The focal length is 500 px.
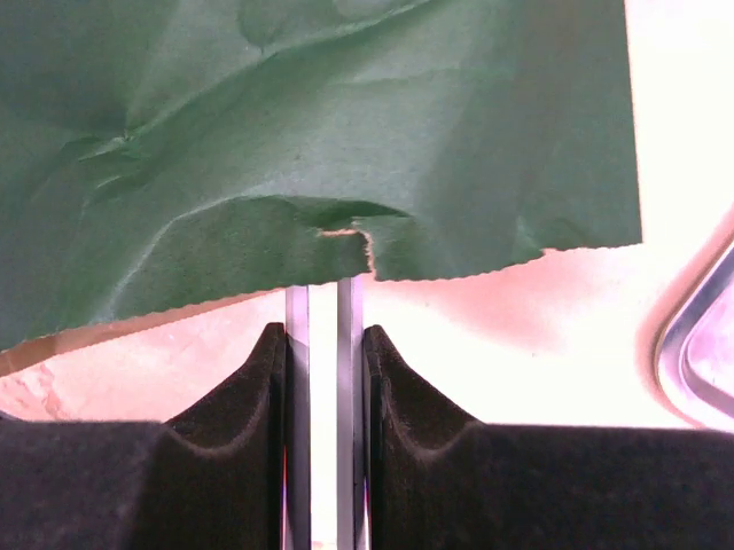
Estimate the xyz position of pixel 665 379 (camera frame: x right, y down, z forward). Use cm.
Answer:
(15.0, 5.3, 25.6)

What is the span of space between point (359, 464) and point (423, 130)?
0.219 ft

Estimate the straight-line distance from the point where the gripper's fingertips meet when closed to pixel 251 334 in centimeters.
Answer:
12.6

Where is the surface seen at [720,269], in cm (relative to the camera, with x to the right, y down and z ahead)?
(16.9, -0.2, 24.6)

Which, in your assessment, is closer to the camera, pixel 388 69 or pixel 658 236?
pixel 388 69

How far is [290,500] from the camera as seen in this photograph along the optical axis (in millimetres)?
103

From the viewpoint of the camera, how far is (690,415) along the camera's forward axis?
0.259 metres

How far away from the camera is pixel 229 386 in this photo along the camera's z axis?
0.311 feet

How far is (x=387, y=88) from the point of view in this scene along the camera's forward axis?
0.290 feet

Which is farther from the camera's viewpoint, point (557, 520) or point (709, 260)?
point (709, 260)

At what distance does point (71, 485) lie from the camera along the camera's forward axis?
3.1 centimetres

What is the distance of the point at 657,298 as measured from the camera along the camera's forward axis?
9.99 inches

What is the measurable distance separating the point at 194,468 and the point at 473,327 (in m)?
0.226

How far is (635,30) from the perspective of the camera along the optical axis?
0.753 feet

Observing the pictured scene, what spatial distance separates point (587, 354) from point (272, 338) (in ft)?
0.634

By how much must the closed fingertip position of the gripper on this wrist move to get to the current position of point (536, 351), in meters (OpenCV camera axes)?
(0.098, 0.022, 0.112)

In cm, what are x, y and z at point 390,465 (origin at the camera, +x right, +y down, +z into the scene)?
(0.4, 3.0, 7.9)

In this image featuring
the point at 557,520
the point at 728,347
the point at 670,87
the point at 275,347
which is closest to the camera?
the point at 557,520

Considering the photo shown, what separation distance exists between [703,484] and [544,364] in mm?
241

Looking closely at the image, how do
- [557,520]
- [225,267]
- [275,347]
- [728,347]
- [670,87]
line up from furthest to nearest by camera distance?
1. [728,347]
2. [670,87]
3. [275,347]
4. [225,267]
5. [557,520]

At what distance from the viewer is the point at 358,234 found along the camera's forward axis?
0.085m

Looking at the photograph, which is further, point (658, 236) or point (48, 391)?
point (48, 391)

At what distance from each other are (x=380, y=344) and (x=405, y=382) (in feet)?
0.085

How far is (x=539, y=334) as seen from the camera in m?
0.259

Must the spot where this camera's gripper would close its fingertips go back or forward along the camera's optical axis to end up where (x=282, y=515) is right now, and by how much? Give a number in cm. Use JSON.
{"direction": "back", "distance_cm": 4.7}

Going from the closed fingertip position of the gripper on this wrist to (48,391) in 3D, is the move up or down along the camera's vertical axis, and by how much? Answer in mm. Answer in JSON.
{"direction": "down", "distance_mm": 50}

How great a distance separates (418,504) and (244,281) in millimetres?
47
